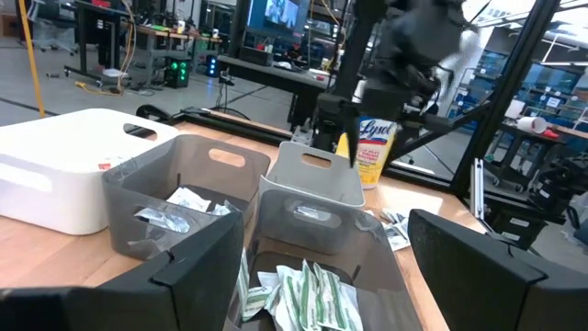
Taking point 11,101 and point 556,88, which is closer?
point 11,101

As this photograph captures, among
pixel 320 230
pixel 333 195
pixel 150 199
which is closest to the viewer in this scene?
pixel 150 199

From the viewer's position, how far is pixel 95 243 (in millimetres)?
318

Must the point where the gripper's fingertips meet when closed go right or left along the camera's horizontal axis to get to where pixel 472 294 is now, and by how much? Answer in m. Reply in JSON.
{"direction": "right", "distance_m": 0.034}

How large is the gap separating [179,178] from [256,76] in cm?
93.9

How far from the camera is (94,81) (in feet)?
11.69

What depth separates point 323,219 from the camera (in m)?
0.37

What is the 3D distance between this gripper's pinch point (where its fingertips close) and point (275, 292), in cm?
22.2

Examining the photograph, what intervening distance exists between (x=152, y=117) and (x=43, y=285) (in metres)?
0.54

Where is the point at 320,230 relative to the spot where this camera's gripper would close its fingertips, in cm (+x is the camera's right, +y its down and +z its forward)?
(2.0, 5.9, 26.6)

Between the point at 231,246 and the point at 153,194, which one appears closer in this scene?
the point at 231,246

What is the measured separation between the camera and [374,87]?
0.35m

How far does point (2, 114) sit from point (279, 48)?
2.31 metres

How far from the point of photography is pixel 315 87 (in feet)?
4.26

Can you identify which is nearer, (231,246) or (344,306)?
(231,246)

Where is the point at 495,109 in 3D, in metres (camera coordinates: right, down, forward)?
(0.470, -0.138, 0.696)

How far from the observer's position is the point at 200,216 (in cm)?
29.1

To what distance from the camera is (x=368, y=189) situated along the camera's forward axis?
2.161 ft

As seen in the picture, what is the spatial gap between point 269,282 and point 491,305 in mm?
280

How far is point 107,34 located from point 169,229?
4.40 m

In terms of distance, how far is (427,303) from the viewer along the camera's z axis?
1.184 feet

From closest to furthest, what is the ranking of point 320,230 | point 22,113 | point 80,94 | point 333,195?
point 320,230
point 333,195
point 22,113
point 80,94

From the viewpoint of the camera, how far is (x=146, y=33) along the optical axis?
3558 millimetres

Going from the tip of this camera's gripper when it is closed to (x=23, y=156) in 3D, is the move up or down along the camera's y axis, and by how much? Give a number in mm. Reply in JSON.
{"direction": "up", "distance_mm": 30}

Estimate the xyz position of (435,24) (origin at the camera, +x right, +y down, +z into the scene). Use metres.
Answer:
(0.150, -0.155, 0.318)

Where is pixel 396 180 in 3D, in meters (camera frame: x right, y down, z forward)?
(0.258, 0.032, 0.767)

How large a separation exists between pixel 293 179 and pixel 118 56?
4218mm
